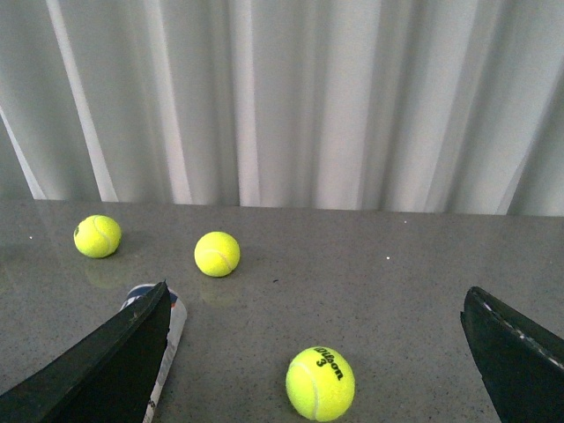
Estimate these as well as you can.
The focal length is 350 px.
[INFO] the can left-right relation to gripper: left
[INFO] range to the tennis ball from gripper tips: 25.3 centimetres
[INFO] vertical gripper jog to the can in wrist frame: 26.5 centimetres down
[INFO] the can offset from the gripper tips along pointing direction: 24.0 centimetres
